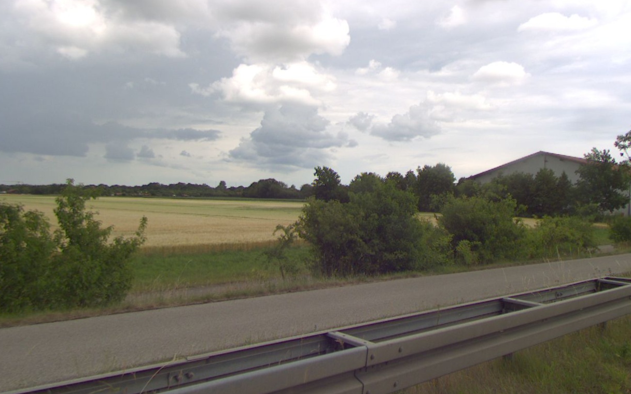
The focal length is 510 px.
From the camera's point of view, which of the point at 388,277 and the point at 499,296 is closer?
the point at 499,296

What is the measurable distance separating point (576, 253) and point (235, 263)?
1288 centimetres

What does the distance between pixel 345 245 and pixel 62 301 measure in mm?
6496

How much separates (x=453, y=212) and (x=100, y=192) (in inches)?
415

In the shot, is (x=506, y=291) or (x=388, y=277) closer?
(x=506, y=291)

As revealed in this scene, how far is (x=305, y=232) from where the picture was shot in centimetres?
1282

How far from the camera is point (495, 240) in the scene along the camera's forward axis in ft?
51.5

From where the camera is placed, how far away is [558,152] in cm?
7767

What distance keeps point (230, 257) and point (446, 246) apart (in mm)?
10366

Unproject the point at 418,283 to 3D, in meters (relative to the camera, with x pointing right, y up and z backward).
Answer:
(2.10, -1.70, -10.39)

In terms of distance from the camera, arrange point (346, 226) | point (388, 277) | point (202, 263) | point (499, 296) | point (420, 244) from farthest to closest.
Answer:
point (202, 263) > point (420, 244) > point (346, 226) > point (388, 277) > point (499, 296)

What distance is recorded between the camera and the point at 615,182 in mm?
64514

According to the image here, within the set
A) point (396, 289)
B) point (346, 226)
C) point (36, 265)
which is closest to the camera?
point (36, 265)

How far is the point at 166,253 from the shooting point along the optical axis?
2221cm

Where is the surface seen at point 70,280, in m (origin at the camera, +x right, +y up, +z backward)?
(-3.85, -1.28, -8.17)

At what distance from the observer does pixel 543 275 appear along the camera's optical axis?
11.8 m

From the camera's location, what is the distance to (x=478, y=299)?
855cm

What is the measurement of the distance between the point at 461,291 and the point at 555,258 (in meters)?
8.65

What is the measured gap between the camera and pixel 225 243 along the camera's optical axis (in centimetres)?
2422

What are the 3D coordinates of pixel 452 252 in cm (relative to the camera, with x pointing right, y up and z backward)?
(436, -171, -1615)

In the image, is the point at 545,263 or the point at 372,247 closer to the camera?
the point at 372,247

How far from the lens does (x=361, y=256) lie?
13743 millimetres

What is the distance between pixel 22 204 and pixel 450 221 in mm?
11612
